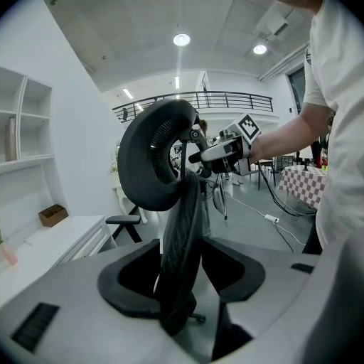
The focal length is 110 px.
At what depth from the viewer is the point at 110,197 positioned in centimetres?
156.8

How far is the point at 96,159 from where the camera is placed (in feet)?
4.379

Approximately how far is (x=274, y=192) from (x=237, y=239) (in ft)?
6.471

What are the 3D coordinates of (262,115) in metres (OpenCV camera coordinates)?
(3.740, -3.058, 3.889)

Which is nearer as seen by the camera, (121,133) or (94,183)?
(94,183)

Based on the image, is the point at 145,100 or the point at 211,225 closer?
the point at 211,225

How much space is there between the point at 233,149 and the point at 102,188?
5.838 feet

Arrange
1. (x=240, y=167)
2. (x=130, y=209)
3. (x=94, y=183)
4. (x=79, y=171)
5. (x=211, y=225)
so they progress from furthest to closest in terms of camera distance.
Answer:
(x=130, y=209), (x=211, y=225), (x=94, y=183), (x=79, y=171), (x=240, y=167)

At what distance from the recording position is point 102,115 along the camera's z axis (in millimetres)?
1446

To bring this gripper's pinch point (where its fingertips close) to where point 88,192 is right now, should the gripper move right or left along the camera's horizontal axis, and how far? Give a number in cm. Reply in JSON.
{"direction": "left", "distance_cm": 120.0}

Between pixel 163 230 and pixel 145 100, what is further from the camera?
pixel 145 100

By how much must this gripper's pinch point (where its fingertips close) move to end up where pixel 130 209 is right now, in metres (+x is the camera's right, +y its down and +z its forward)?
(-1.110, 0.553, 2.015)

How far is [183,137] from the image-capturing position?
220 millimetres

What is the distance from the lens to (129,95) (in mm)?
5363

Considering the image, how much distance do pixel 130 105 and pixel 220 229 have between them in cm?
621.1

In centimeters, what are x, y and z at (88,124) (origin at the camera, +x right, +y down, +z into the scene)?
(-130.8, -81.4, 110.3)

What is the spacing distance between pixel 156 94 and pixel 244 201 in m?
7.821

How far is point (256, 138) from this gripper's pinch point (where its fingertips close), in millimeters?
325

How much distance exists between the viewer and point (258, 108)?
153.63 inches

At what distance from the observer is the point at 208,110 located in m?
3.928

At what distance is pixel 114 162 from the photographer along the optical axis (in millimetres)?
1772

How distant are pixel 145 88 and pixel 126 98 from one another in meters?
1.492

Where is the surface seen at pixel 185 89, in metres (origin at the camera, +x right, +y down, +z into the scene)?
(0.258, -6.106, 5.827)

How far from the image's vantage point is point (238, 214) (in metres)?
1.755

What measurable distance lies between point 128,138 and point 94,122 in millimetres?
1898

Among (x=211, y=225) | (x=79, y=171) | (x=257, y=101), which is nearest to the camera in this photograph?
(x=79, y=171)

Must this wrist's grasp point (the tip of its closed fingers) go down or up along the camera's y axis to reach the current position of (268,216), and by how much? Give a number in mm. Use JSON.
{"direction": "down", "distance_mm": 515}
